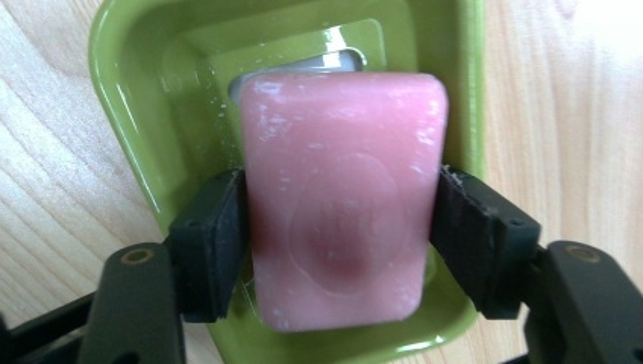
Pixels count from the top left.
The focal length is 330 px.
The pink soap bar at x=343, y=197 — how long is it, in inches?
2.6
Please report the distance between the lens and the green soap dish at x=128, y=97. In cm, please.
7.3
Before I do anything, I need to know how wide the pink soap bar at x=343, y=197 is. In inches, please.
1.8
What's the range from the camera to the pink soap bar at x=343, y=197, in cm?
7.8
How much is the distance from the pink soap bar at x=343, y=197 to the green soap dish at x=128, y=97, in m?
0.053
